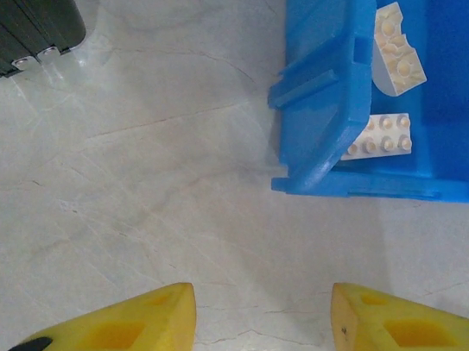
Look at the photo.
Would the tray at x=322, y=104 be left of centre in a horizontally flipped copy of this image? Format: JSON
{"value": "yes"}
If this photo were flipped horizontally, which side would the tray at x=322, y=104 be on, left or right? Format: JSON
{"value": "left"}
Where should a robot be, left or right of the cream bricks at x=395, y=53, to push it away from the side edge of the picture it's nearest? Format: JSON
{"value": "right"}
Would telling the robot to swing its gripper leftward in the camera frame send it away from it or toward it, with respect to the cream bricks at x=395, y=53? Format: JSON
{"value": "away from it"}
